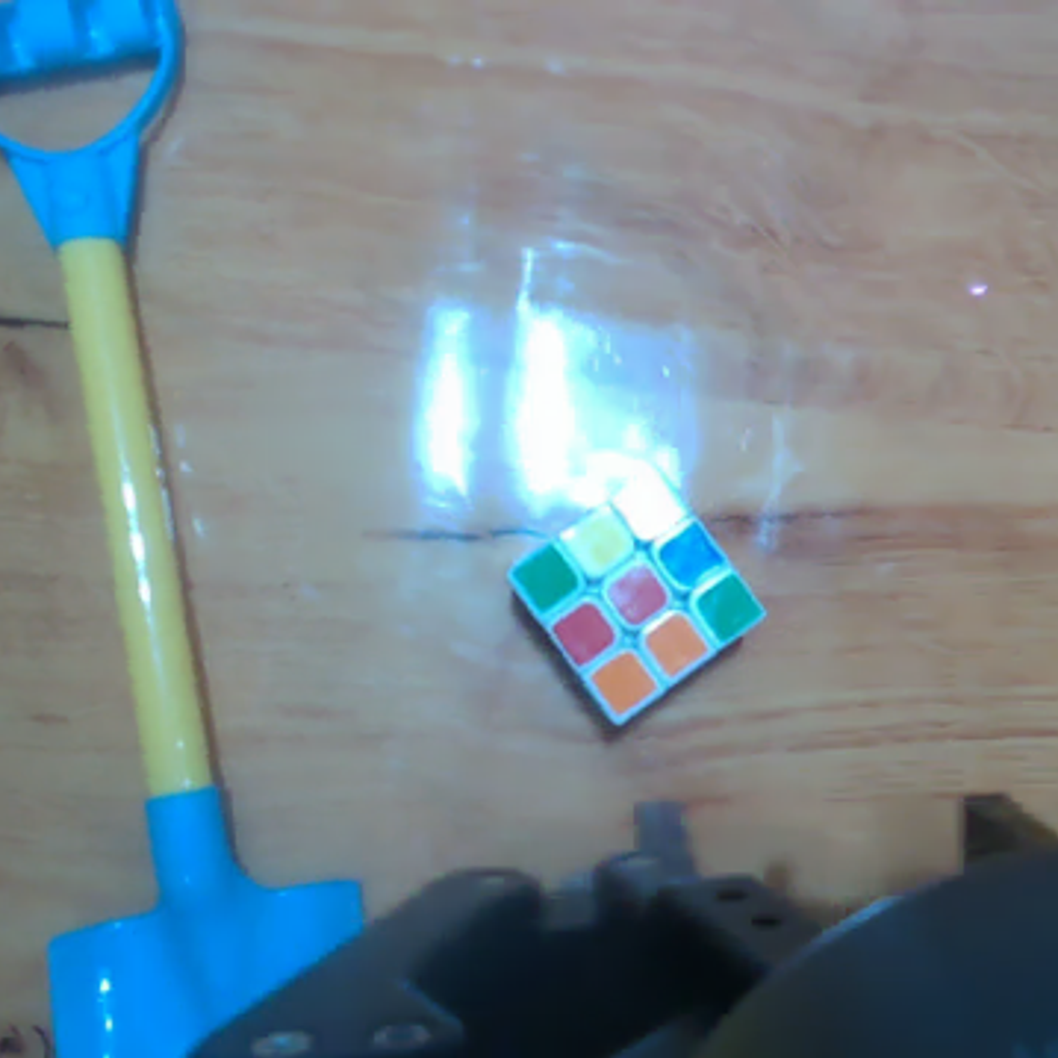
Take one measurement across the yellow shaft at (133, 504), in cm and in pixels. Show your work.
Actual size ≈ 17.3 cm
Opposite edges: (89, 240), (182, 789)
Size in the image = √((182 - 89)² + (789 - 240)²) = 557 px
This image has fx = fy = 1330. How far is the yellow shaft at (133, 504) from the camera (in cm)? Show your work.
Distance = focal length × actual size / size in the image = 1330 × 17.3 / 557 = 41.3 cm
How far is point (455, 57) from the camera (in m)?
0.450
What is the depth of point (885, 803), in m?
0.440
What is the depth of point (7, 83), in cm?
43.6
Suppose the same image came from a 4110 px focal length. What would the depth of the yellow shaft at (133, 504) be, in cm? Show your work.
Distance = focal length × actual size / size in the image = 4110 × 17.3 / 557 = 127.7 cm
